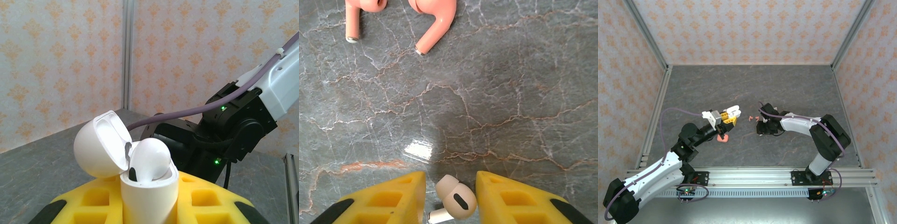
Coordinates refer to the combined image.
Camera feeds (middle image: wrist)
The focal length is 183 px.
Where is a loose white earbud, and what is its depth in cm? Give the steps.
Location: (456, 200)
Endpoints: (440, 199), (476, 208)
Size in the image = sqrt((476 - 440)^2 + (208 - 199)^2) = 37 px
Real size ≈ 1.8 cm
Depth = focal length * real size / size in the image = 183 * 1.8 / 37 = 8.9 cm
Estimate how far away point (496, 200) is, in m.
0.063
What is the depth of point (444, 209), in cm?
10.0
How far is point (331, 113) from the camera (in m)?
0.116
